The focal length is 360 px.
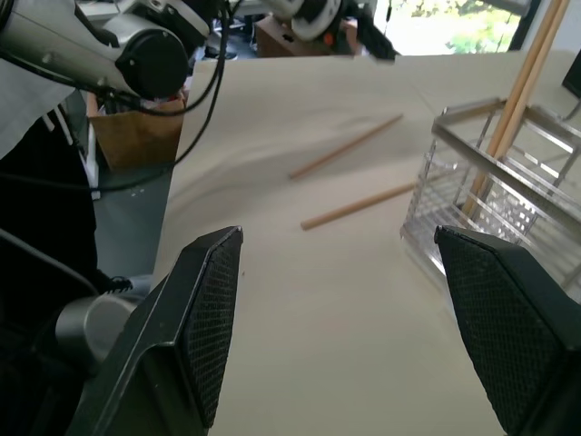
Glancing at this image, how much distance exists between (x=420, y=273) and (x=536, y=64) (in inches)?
7.68

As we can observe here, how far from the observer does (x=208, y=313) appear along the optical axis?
0.227ft

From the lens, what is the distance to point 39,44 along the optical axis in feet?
0.84

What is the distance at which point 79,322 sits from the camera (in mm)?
390

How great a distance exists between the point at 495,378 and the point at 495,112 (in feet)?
0.94

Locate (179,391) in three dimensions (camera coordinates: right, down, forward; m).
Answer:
(-0.018, 0.030, 0.061)

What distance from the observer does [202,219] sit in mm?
380

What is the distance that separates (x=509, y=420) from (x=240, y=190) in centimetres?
36.4

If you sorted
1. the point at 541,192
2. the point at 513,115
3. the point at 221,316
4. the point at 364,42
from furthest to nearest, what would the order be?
the point at 364,42 → the point at 513,115 → the point at 541,192 → the point at 221,316

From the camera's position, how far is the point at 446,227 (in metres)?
0.10

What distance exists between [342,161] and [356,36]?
0.473 feet

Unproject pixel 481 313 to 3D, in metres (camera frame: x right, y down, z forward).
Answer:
(0.042, 0.020, 0.076)

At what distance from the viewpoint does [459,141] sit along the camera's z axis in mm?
241

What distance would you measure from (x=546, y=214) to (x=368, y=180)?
23.9cm

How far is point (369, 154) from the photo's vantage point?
464 mm

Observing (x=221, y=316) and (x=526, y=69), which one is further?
(x=526, y=69)

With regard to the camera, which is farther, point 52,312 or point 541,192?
point 52,312

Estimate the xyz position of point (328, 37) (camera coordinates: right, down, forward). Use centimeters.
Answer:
(4.6, -20.0, 39.5)

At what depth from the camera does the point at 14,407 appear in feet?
1.00

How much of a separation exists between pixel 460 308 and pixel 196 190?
1.185 ft

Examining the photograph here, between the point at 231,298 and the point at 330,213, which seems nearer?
the point at 231,298

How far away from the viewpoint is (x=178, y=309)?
62 mm

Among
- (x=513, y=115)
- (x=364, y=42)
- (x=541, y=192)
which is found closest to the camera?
(x=541, y=192)
